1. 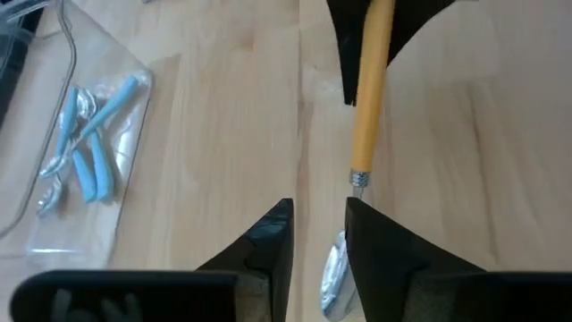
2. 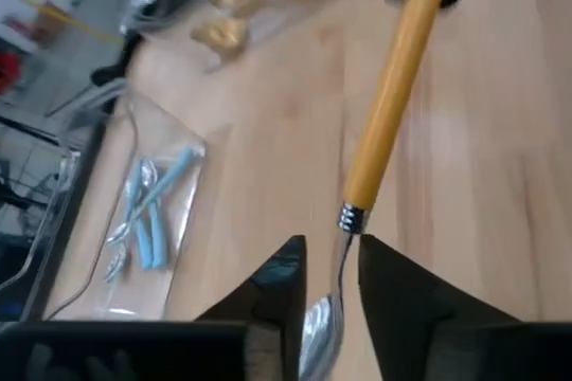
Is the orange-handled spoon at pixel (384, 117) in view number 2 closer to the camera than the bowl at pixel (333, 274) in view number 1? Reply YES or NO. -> YES
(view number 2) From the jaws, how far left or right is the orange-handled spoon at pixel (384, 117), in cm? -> right: 1.7
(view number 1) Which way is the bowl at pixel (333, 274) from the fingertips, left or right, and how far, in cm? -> right: 2.0
